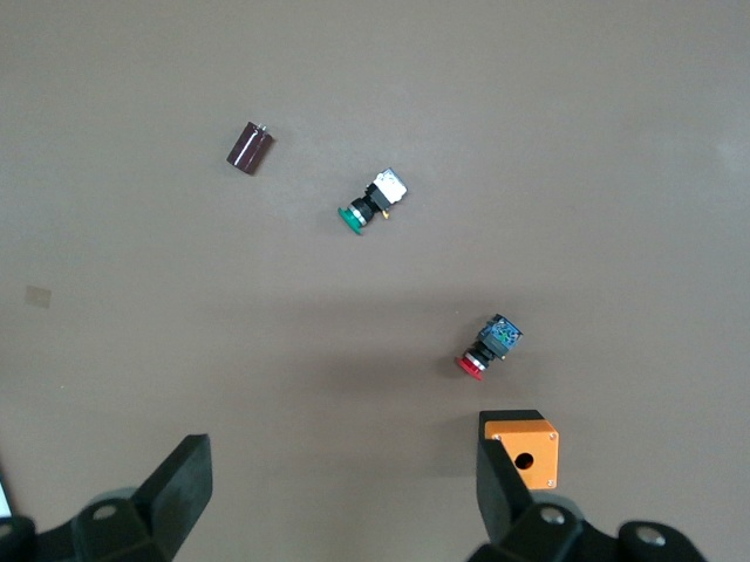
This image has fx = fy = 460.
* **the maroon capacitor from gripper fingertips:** 421 mm
